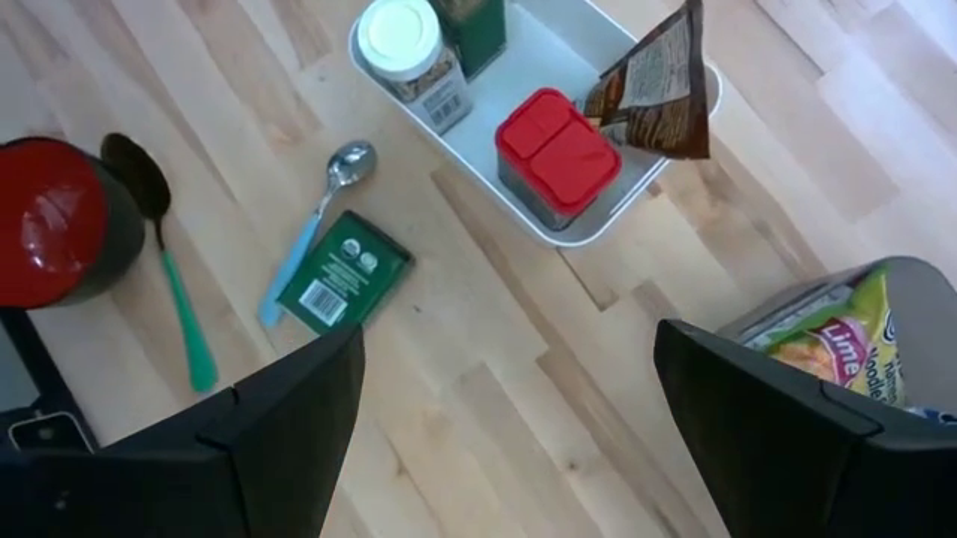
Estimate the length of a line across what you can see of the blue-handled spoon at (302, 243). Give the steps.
Real size ≈ 15.1 cm
Edge pixels: (257, 315), (366, 142)
Apparent size = sqrt((366 - 257)^2 + (315 - 142)^2) = 204 px
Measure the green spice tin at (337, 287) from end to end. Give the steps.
Real size ≈ 8.0 cm
Edge pixels: (307, 325), (383, 232)
Apparent size = sqrt((383 - 307)^2 + (325 - 232)^2) = 120 px
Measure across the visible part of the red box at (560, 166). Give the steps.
Real size ≈ 6.6 cm
Edge pixels: (510, 115), (592, 200)
Apparent size = sqrt((592 - 510)^2 + (200 - 115)^2) = 118 px
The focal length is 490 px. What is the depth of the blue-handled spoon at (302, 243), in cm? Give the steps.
Depth = focal length * real size / apparent size = 490 * 15.1 / 204 = 36.3 cm
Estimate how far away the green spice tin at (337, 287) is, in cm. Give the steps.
Depth = focal length * real size / apparent size = 490 * 8.0 / 120 = 32.7 cm
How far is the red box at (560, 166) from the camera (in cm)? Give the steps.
Depth = focal length * real size / apparent size = 490 * 6.6 / 118 = 27.4 cm
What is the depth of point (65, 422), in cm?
34.4
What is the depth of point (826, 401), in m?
0.07
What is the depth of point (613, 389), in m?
0.34
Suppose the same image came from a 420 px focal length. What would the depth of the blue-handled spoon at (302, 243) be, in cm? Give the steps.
Depth = focal length * real size / apparent size = 420 * 15.1 / 204 = 31.1 cm
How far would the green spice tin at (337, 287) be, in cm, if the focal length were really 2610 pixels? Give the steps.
Depth = focal length * real size / apparent size = 2610 * 8.0 / 120 = 174.0 cm
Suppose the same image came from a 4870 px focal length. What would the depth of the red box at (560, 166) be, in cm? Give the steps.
Depth = focal length * real size / apparent size = 4870 * 6.6 / 118 = 272.4 cm
